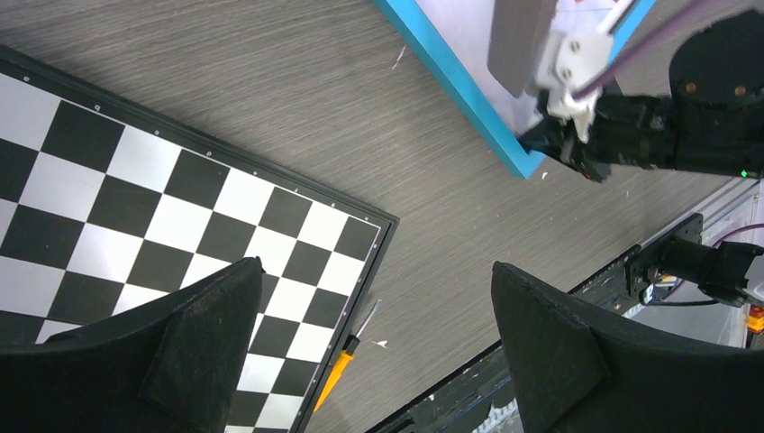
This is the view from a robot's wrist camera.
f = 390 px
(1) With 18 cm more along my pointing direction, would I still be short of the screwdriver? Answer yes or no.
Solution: no
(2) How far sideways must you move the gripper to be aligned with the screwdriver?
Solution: Probably 2.5 cm to the left.
